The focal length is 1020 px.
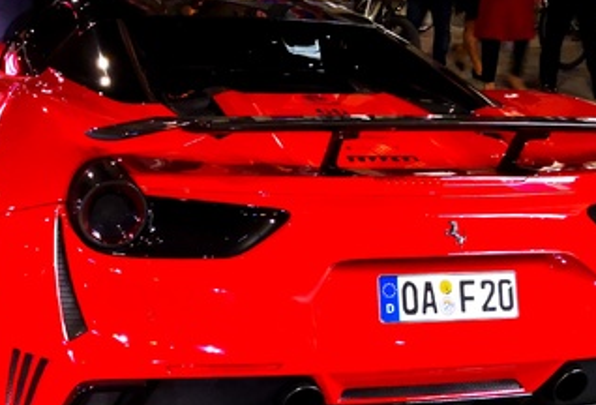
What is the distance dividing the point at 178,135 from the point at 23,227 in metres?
0.47

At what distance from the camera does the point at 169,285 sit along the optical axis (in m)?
2.43

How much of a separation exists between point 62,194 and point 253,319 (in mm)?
587

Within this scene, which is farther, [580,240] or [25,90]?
[25,90]

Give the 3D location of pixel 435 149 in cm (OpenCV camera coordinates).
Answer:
(40, -16, 298)

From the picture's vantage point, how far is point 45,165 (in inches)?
108

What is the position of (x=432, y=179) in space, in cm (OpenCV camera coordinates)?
(34, -6, 262)

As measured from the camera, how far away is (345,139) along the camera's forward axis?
275 centimetres

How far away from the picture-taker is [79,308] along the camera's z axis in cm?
245

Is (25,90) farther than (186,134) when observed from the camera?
Yes

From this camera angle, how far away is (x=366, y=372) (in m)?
2.57

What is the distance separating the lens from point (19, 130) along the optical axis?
122 inches

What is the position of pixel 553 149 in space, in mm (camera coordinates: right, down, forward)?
(740, -156, 3004)

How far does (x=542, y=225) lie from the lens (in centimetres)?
264

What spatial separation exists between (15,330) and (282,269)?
0.70 meters

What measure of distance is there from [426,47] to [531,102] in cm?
916

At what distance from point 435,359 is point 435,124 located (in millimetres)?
588

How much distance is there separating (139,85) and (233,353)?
123 centimetres

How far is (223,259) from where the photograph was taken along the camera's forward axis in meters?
2.45

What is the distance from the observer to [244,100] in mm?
3452
